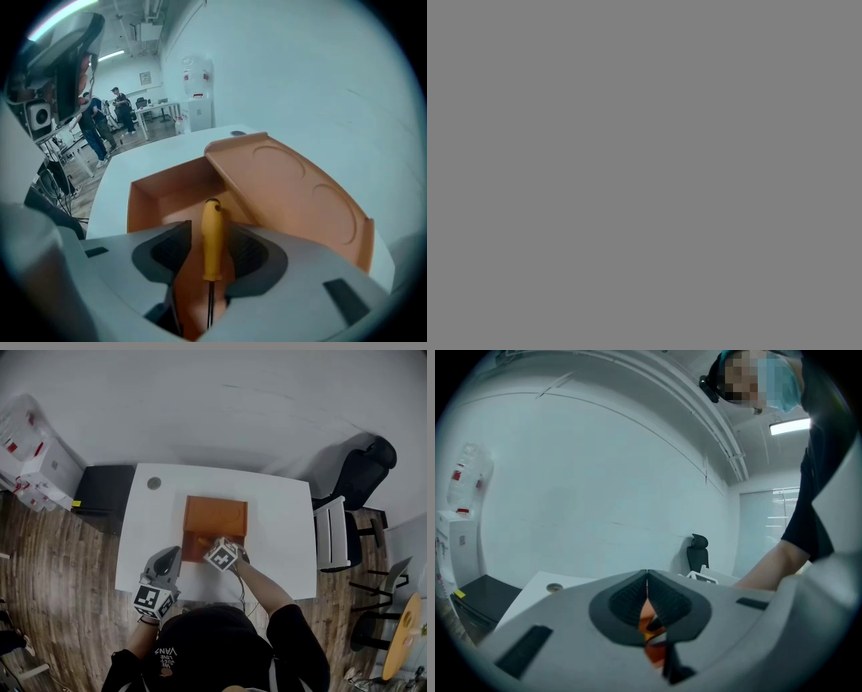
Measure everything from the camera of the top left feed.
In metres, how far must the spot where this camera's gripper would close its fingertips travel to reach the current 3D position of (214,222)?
0.014

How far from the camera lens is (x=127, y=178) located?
224 mm

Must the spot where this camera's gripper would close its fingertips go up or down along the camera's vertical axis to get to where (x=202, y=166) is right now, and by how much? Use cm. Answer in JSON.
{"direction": "up", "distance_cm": 6.1}

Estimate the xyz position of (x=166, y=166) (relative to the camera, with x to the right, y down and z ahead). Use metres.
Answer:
(-0.121, -0.013, 0.253)

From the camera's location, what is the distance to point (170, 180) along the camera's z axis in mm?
150

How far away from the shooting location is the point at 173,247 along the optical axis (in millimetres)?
67

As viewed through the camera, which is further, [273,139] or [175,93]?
[175,93]

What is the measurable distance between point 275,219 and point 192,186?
0.451 ft

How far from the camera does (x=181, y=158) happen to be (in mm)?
277

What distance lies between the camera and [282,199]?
9.1 cm

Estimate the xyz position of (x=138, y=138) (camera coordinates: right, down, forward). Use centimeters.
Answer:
(-232.1, -105.4, 264.2)

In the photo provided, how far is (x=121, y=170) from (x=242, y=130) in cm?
48.4

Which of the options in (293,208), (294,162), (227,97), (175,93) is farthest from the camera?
(175,93)

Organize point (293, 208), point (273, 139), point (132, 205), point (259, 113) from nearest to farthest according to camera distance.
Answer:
1. point (293, 208)
2. point (132, 205)
3. point (273, 139)
4. point (259, 113)

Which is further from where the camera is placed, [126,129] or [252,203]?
[126,129]

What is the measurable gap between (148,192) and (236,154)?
14.9 cm

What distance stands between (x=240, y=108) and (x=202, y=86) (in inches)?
22.61

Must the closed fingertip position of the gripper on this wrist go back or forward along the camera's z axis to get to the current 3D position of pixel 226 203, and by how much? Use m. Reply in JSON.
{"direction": "forward", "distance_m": 0.051}

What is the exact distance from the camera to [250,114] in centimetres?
67.1

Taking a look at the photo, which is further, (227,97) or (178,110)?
(178,110)

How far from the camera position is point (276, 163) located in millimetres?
131

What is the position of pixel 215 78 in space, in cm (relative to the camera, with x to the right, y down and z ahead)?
(3.2, -95.6, 81.4)

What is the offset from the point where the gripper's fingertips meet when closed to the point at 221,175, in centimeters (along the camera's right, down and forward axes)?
(1.9, -4.9, 1.5)

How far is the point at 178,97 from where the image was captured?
6.843 ft

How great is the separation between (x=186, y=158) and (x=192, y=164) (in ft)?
0.448

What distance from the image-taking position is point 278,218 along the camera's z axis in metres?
0.078

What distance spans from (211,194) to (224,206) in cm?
2.9
